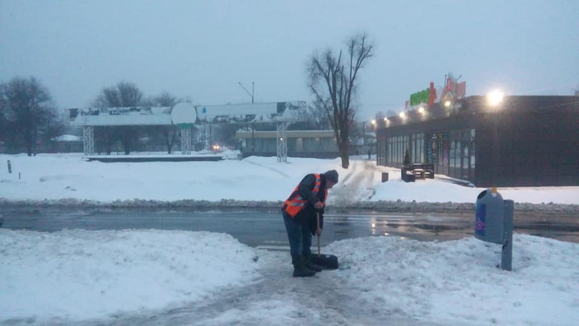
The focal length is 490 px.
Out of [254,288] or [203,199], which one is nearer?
[254,288]

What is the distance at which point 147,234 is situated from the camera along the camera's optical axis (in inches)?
372

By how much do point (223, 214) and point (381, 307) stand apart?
11758 mm

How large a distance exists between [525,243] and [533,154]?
18845 mm

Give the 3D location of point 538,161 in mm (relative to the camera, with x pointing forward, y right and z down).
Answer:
(25031, 12627, -61)

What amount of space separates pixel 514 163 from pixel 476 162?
1893 mm

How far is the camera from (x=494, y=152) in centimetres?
2483

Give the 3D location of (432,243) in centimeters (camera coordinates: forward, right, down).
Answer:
(889, 257, 146)

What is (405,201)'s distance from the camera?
791 inches

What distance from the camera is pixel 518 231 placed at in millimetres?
12812

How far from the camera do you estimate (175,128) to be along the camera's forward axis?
2997 inches

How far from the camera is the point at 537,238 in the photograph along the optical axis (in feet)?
28.2

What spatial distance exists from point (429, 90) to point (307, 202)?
25873 millimetres

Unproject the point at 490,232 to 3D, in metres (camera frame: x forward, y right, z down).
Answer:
(7.36, 2.99, 1.04)

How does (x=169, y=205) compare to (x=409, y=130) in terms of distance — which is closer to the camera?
(x=169, y=205)

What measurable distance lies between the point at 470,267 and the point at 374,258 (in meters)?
1.44

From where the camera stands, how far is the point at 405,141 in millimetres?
38906

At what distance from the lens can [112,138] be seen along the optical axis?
69.4m

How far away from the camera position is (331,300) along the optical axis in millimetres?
6199

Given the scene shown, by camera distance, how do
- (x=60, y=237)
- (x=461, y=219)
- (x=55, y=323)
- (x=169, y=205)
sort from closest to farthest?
(x=55, y=323) < (x=60, y=237) < (x=461, y=219) < (x=169, y=205)

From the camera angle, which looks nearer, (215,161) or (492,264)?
(492,264)

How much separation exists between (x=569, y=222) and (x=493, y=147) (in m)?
10.3

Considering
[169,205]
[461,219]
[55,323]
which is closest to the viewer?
[55,323]
